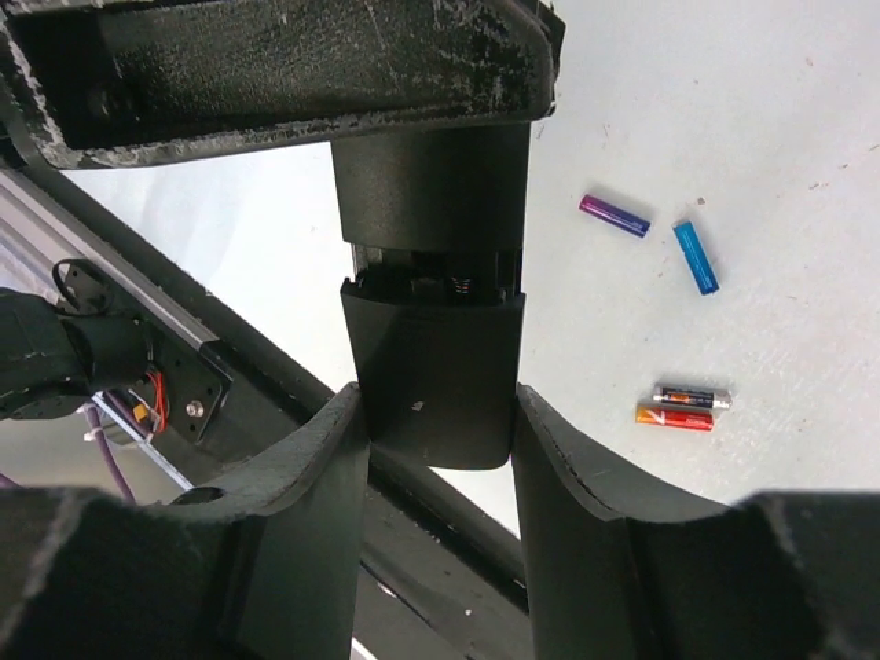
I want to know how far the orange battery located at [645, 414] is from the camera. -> 13.0in.
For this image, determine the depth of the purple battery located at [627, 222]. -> 12.5in.
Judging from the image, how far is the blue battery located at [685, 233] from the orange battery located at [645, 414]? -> 4.4in.
